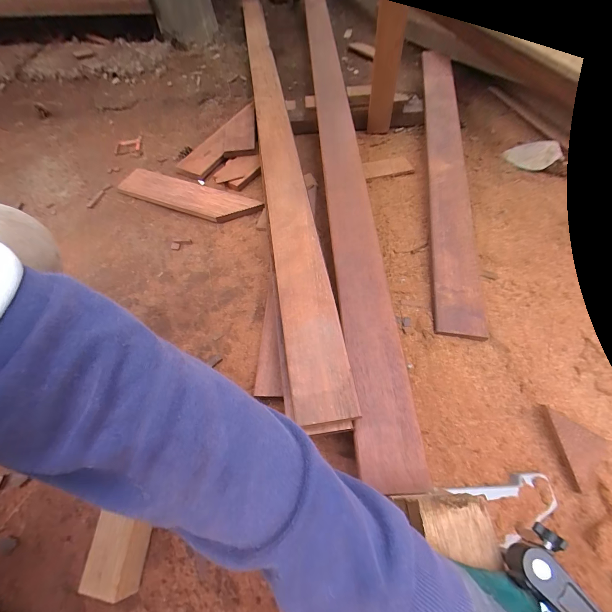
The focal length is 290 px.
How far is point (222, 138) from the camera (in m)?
0.848
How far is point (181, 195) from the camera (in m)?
0.747
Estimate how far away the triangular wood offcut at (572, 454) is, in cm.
42.7
